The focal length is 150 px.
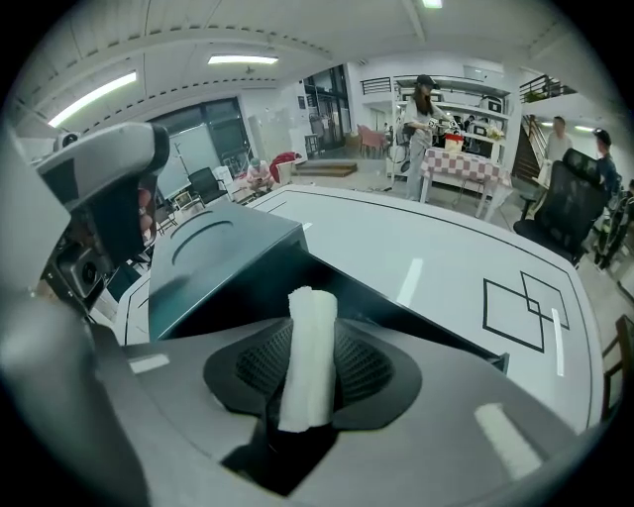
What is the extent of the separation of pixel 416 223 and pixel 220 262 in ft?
0.88

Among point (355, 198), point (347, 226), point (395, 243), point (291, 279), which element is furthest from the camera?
point (355, 198)

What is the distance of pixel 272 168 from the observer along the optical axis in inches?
82.08

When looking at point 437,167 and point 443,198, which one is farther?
point 443,198

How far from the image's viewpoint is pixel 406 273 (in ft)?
0.50

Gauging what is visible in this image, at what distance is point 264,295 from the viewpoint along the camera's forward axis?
125mm

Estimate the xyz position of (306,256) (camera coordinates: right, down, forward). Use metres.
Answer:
(-0.008, 0.008, 0.135)

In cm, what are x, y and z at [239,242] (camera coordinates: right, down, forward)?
(-7.2, -0.6, 13.1)

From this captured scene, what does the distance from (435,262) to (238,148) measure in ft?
16.02

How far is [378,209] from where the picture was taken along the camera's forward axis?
0.27 meters

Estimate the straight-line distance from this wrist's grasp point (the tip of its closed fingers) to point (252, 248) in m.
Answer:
0.07

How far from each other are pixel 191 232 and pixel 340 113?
5.47 m

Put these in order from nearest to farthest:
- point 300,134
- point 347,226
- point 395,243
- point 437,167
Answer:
point 395,243, point 347,226, point 437,167, point 300,134

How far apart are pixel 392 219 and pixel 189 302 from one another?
28.0cm

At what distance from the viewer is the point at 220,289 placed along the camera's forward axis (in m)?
0.09

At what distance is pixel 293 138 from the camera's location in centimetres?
375.8

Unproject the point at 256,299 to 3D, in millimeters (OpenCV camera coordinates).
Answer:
(-51, 44, 119)

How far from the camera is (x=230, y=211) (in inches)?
8.01

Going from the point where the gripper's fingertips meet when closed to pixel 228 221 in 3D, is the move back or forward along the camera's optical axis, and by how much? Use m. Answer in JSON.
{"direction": "forward", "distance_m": 0.068}

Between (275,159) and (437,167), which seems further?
(275,159)

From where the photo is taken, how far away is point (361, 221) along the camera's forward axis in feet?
0.81

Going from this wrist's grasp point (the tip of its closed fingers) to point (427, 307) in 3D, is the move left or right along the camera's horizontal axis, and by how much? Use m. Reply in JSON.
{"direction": "right", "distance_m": 0.113}

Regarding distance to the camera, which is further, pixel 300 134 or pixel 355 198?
pixel 300 134

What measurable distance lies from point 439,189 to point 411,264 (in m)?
2.98

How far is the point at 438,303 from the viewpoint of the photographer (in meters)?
0.12

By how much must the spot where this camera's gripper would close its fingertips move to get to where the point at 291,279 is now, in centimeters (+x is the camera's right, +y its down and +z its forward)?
(-1.7, -2.2, 4.0)

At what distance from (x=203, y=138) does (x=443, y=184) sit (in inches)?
212.69
